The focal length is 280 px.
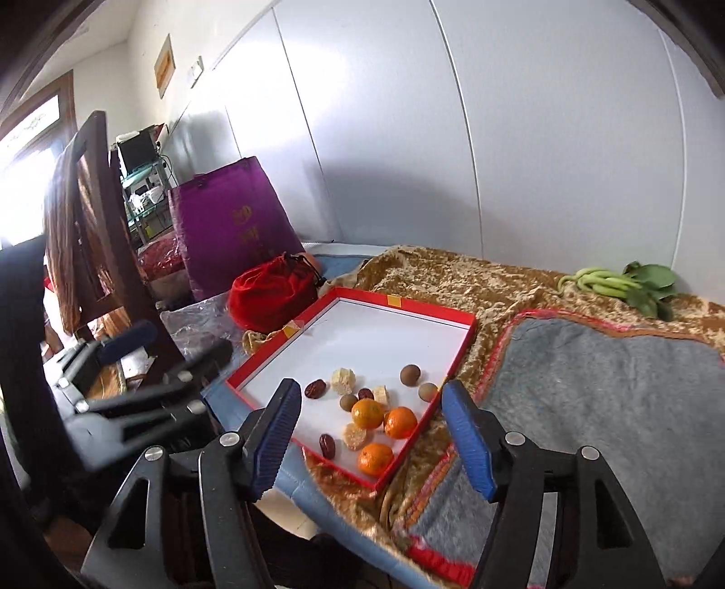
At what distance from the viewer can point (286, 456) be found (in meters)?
0.277

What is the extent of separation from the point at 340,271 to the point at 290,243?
0.490 ft

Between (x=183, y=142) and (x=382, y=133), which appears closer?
(x=382, y=133)

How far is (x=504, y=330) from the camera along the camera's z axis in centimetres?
35.2

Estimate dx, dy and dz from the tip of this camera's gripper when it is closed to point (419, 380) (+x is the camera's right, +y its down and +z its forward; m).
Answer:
(0.059, 0.048, 0.200)

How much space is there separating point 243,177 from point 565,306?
2.055 feet

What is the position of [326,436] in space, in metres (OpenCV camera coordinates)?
(-0.047, 0.135, 0.275)

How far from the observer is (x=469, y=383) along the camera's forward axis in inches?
12.17

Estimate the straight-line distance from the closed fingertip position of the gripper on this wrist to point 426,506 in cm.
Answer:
15.7

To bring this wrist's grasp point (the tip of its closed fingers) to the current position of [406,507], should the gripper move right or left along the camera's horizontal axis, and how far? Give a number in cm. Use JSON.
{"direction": "right", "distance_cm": 3.1}

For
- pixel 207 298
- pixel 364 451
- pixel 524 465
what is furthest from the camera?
pixel 207 298

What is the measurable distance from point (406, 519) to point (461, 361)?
0.676 ft

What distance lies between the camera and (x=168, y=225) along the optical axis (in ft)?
4.077

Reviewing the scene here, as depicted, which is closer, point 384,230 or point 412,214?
point 412,214

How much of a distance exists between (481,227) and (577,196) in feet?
0.653

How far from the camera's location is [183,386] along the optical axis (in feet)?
0.347

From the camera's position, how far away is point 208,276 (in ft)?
1.740

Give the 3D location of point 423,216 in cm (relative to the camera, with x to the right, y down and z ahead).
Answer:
(11.1, -19.6, 55.0)

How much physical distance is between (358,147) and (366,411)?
52.9cm

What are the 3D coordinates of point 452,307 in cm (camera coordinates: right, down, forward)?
(12.9, -0.4, 42.4)

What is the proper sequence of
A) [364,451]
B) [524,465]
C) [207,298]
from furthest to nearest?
[207,298]
[364,451]
[524,465]

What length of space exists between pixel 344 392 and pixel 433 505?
0.571 ft

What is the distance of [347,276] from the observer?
0.531 metres

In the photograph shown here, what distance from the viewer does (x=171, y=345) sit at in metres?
0.417

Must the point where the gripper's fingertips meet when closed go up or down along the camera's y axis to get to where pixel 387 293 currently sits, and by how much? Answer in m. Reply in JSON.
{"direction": "up", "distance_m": 0.067}

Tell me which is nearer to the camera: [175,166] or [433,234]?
[433,234]

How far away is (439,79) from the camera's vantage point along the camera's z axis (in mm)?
342
